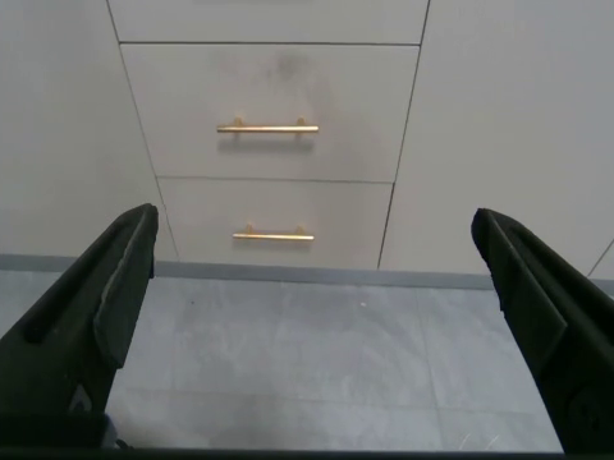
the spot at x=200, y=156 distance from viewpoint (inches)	27.1
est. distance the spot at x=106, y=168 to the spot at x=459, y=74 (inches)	23.2
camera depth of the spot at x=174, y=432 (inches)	29.4
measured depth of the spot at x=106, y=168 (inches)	28.0
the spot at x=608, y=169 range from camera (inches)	28.9
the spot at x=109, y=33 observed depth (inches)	21.7
